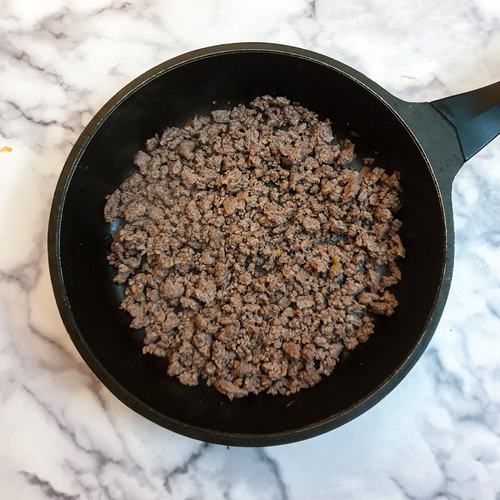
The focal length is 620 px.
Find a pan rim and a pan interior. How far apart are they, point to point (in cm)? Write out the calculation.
Pan rim: pixel (77, 333), depth ≈ 41.3 cm
Pan interior: pixel (176, 112), depth ≈ 48.2 cm
Gap in the image plane ≈ 17.4 cm
Depth gap = 48.2 - 41.3 = 6.9 cm
Distance = √(gap in the image plane² + depth gap²) = √(17.4² + 6.9²) = 18.7 cm
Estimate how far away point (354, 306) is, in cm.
45.9
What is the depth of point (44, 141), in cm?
48.9
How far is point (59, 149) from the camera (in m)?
0.488
